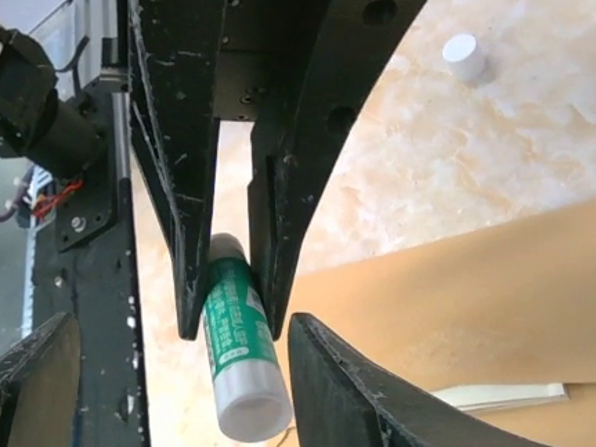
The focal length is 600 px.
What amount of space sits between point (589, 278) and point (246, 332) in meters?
0.20

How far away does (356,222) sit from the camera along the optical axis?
379 mm

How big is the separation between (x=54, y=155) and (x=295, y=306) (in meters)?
0.28

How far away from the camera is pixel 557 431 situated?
277 mm

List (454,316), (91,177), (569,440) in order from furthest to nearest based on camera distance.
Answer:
1. (91,177)
2. (454,316)
3. (569,440)

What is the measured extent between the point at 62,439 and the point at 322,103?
0.10m

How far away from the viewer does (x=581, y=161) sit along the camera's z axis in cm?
32.8

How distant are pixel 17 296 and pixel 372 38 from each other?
1.568 feet

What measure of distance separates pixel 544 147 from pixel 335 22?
0.23 meters

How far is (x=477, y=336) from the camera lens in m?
0.31

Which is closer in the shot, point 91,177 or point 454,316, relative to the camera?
point 454,316

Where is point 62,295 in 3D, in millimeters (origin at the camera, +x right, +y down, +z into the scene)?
(-201, 61, 485)

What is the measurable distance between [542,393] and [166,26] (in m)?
0.24

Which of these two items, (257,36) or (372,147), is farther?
(372,147)

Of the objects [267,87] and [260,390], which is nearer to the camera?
[260,390]

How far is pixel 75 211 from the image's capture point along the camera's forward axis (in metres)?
0.53

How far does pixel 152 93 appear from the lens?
0.477 feet

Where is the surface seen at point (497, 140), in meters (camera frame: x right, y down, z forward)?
(0.109, -0.046, 0.357)

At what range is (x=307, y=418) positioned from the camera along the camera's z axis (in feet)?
0.40

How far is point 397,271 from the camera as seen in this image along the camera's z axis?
0.35 meters

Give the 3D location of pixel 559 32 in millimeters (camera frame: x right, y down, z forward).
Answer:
(146, -108, 369)

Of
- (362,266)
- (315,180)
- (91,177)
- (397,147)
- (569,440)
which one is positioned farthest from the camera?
(91,177)

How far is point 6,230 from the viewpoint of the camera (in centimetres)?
58.4
